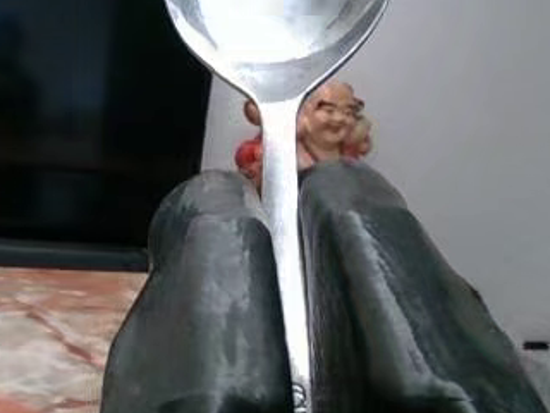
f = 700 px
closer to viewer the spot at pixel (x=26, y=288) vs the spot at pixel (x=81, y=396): spot at pixel (x=81, y=396)
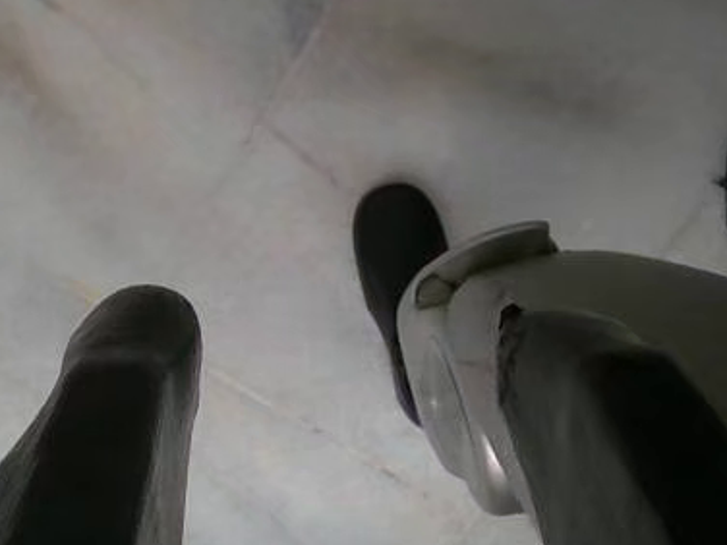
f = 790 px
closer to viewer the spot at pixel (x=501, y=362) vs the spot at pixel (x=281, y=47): spot at pixel (x=501, y=362)
